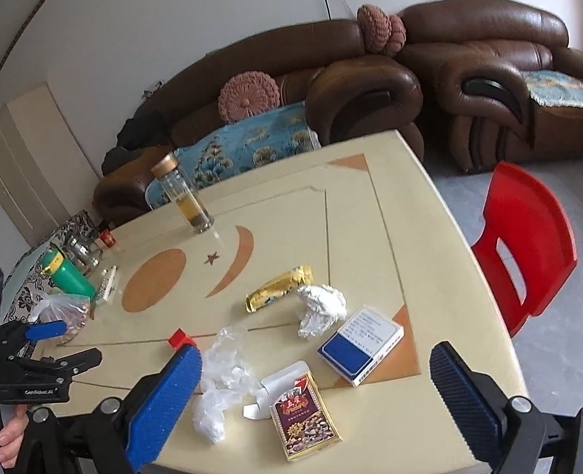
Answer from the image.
Checking: how far is the gold wrapper near (279, 293) from the spot at (205, 150)? In meters, please. If it isn't there, say "null". 1.162
Locate a dark red box and estimate the distance from the camera (meters). If it isn't there, say "null". (304, 418), 0.253 m
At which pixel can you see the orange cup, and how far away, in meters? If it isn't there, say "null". null
Give the pixel coordinates of a red chair. If it isn't there, say "null". (528, 239)
Find a crumpled tissue. Give the pixel, then the depth in meters. If it isn't there, say "null". (321, 311), 0.343 m
